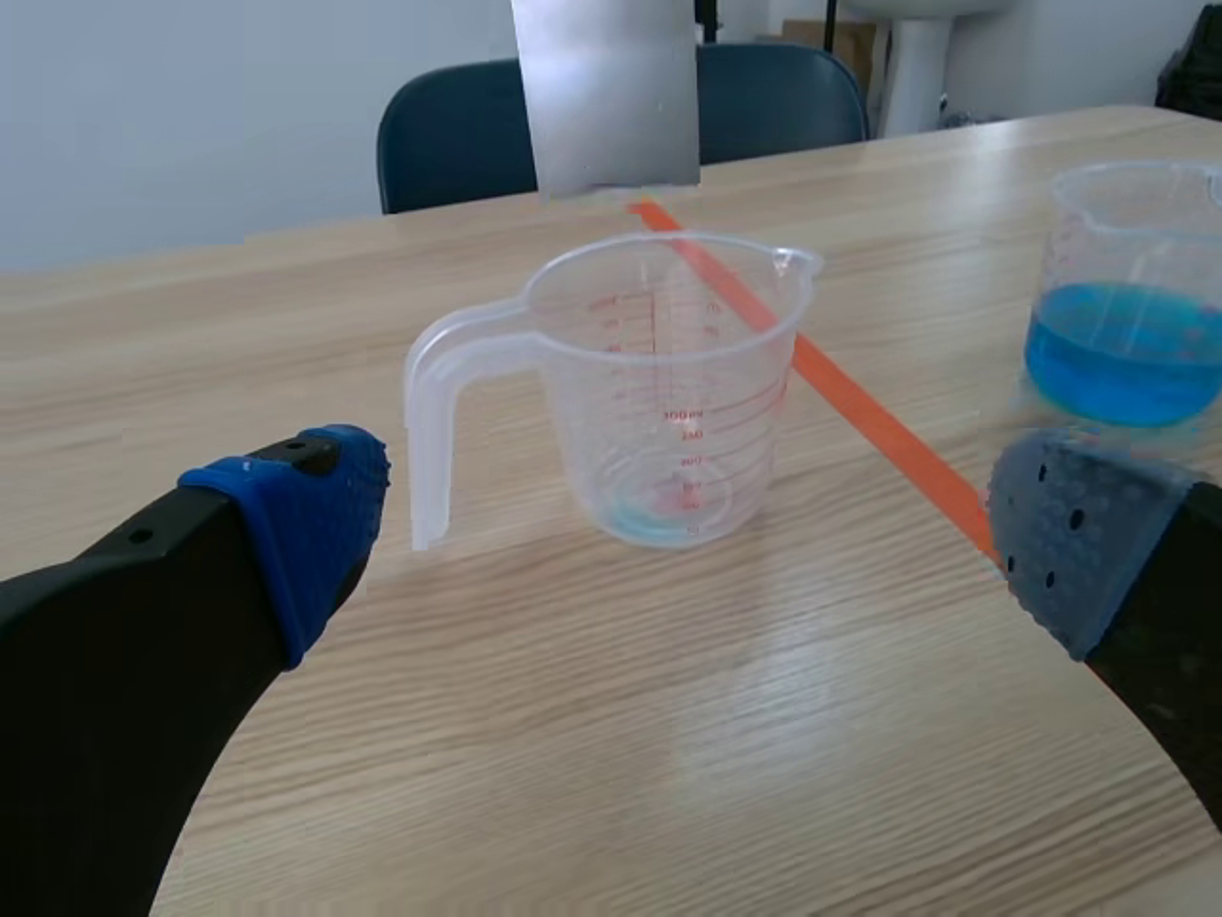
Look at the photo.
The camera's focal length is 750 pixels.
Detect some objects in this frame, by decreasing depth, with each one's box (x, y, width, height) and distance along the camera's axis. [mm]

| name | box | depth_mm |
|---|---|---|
| white pedestal sink | [850, 0, 172, 138] | 2141 |
| dark blue chair | [378, 44, 491, 170] | 626 |
| orange tape strip | [628, 203, 371, 361] | 292 |
| clear plastic measuring cup | [1025, 162, 197, 266] | 287 |
| clear plastic measuring cup | [405, 233, 418, 317] | 208 |

